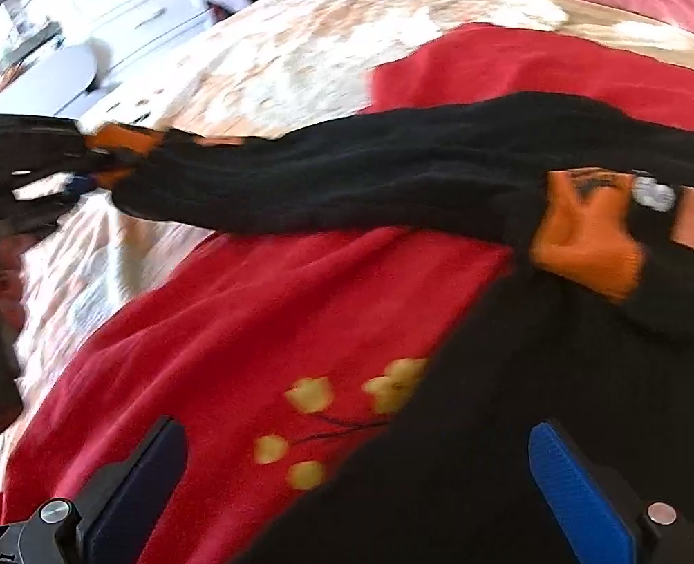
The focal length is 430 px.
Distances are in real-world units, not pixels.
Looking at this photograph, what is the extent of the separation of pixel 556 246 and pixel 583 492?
13.9 cm

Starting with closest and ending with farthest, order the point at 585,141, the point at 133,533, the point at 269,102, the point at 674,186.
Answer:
the point at 133,533 < the point at 674,186 < the point at 585,141 < the point at 269,102

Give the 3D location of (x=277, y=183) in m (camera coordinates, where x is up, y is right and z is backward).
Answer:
(0.065, -0.046, -0.274)

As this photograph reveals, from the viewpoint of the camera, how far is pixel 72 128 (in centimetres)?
20.7

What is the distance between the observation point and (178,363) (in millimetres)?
188

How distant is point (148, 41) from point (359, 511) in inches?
63.11

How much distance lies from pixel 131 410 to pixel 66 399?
60 millimetres

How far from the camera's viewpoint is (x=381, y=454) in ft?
0.502

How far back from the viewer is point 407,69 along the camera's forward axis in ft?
1.084

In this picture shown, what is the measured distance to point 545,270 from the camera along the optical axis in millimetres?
188

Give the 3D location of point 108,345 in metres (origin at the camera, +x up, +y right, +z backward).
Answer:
(-0.035, -0.138, -0.215)

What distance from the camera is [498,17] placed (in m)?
0.471

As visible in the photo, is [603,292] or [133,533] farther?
[603,292]

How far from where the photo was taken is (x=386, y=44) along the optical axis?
1.467 ft

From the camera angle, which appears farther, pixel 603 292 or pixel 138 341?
pixel 138 341

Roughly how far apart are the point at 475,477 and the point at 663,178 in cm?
21.8

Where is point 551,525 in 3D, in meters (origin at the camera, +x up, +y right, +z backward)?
(-0.086, 0.073, -0.120)

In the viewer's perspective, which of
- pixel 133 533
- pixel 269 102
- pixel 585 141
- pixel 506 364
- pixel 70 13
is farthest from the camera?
pixel 70 13

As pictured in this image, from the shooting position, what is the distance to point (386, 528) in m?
0.133

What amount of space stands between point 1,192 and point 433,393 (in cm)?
25.6

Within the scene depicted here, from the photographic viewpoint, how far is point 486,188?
0.737 feet

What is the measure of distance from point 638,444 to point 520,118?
21.1 cm

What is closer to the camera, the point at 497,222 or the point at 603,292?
the point at 603,292
